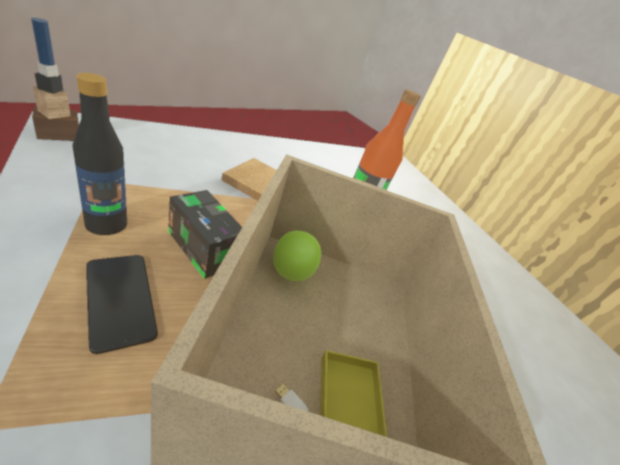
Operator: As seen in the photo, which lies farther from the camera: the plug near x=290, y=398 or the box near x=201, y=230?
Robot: the box
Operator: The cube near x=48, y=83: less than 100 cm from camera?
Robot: yes
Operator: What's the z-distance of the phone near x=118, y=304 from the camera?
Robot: 42.3 cm
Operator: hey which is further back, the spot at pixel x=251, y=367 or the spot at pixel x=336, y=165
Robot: the spot at pixel x=336, y=165
